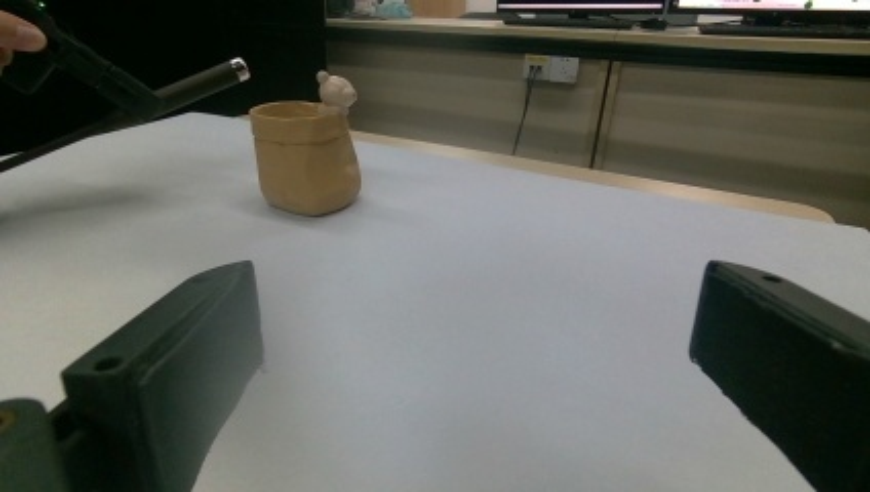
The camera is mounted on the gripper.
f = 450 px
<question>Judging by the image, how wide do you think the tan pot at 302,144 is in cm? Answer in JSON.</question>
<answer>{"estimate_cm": 7.8}</answer>
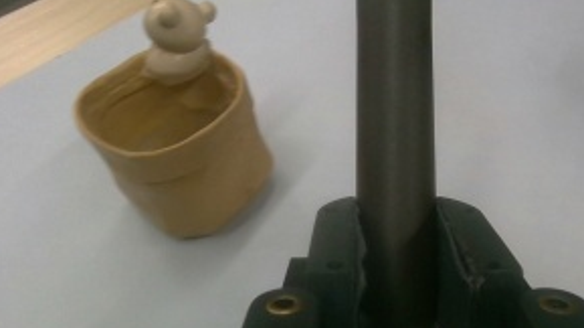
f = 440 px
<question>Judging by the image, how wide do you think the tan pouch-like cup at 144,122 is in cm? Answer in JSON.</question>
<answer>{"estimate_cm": 7.2}</answer>
